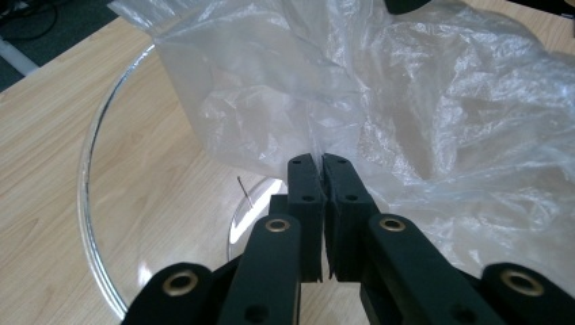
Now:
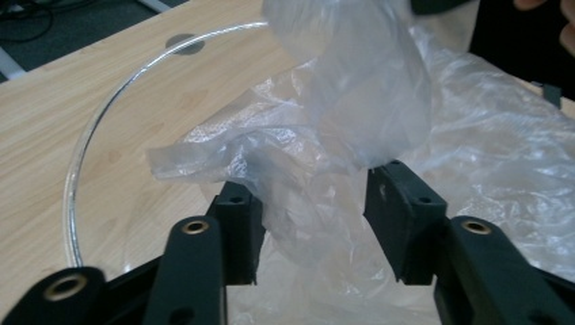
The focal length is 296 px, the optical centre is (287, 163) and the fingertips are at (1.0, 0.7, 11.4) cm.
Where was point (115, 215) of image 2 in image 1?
[145, 194]
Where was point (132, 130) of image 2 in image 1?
[149, 111]
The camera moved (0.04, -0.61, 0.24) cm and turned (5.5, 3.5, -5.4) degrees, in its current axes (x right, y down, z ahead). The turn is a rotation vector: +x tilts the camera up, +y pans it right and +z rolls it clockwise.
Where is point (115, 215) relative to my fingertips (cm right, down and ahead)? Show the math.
In image 1: (145, 194)
Lens distortion: small
Without the rotation = (145, 194) rotated by (-5.5, -3.5, 5.4) degrees = (116, 209)
Disparity in y = 209 − 215 = -6 px, too small to triangulate
Depth by eye ≈ 24.9 cm
Right of the camera ≈ -14.6 cm
Down from the camera ≈ 4.5 cm
Offset = (right, down, depth) − fingertips = (-14.6, 4.5, 24.9) − (1.0, 0.7, 11.4) = (-15.6, 3.8, 13.5) cm
Is that point where the fingertips would close? no
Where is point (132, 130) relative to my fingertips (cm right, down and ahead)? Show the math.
In image 1: (149, 111)
Lens distortion: small
Without the rotation = (149, 111) rotated by (-5.5, -3.5, 5.4) degrees = (133, 125)
Disparity in y = 125 − 130 = -5 px, too small to triangulate
Depth by eye ≈ 30.3 cm
Right of the camera ≈ -16.1 cm
Down from the camera ≈ -3.4 cm
Offset = (right, down, depth) − fingertips = (-16.1, -3.4, 30.3) − (1.0, 0.7, 11.4) = (-17.1, -4.1, 18.9) cm
Is that point where the fingertips would close? no
